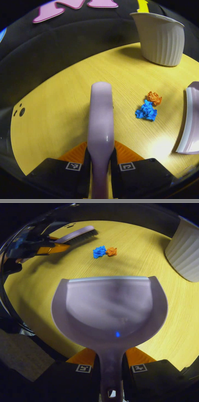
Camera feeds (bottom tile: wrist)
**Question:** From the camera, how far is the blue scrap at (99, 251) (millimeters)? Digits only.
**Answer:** 213

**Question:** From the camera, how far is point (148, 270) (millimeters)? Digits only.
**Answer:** 198

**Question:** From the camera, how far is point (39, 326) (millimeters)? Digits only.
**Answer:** 217

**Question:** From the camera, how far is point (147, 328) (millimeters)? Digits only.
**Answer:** 122

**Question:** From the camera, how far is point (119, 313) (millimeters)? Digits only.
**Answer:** 151

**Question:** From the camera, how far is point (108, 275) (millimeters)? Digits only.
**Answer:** 212

